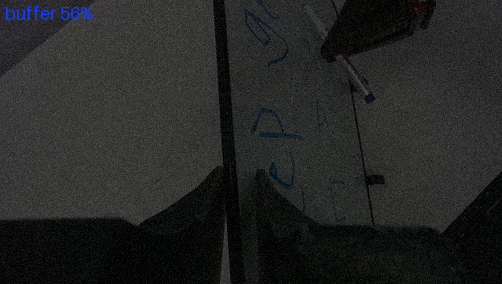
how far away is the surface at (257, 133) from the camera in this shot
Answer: Approx. 0.164 m.
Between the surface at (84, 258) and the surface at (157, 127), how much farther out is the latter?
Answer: Approx. 0.395 m.
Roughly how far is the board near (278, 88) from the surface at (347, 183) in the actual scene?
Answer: Approx. 0.168 m.
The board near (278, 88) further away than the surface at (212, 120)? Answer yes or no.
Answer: No.
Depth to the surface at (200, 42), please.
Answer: Approx. 0.450 m.
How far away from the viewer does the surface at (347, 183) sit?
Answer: Approx. 0.305 m.
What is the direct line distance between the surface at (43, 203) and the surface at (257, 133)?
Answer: Approx. 0.439 m.
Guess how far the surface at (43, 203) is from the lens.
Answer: Approx. 0.416 m.
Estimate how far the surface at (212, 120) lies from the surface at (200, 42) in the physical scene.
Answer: Approx. 0.145 m.
